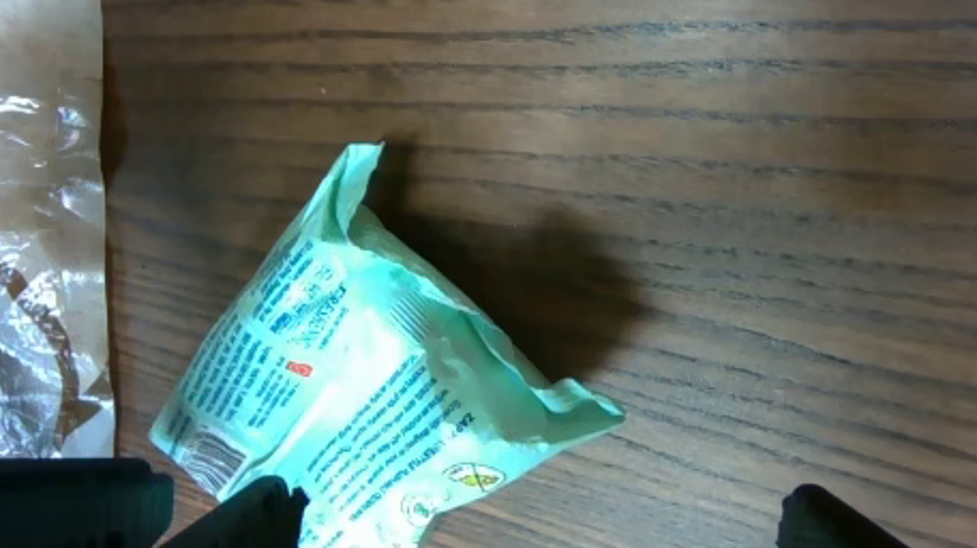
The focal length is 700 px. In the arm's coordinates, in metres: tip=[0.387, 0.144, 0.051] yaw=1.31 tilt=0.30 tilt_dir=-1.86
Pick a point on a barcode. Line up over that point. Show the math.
Barcode: at (215, 459)
Where the gripper would land: (637, 322)
Gap right in the image ≈ -0.105 m
Gap up in the image ≈ -0.050 m
Image right, in the arm's axes = (cos(yaw), sin(yaw)) = (cos(1.31), sin(1.31)) = (0.258, 0.966)
Image up, in the arm's axes = (-sin(yaw), cos(yaw)) = (-0.966, 0.258)
Move = gap right * image right + gap up * image up = -0.105 * (0.258, 0.966) + (-0.050) * (-0.966, 0.258) = (0.021, -0.114) m
Goal = tip + move = (0.387, 0.144) + (0.021, -0.114) = (0.408, 0.030) m
Length of the move = sqrt(0.021^2 + (-0.114)^2) = 0.116 m
Lined up before the move (within 0.02 m)? 0.116 >= 0.02, so no
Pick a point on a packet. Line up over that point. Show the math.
Packet: at (358, 392)
Where the gripper would land: (637, 322)
Gap right in the image ≈ -0.052 m
Gap up in the image ≈ -0.012 m
Image right, in the arm's axes = (cos(yaw), sin(yaw)) = (cos(1.31), sin(1.31)) = (0.258, 0.966)
Image up, in the arm's axes = (-sin(yaw), cos(yaw)) = (-0.966, 0.258)
Move = gap right * image right + gap up * image up = -0.052 * (0.258, 0.966) + (-0.012) * (-0.966, 0.258) = (-0.002, -0.053) m
Goal = tip + move = (0.387, 0.144) + (-0.002, -0.053) = (0.385, 0.091) m
Length of the move = sqrt((-0.002)^2 + (-0.053)^2) = 0.053 m
Lined up before the move (within 0.02 m)? 0.053 >= 0.02, so no
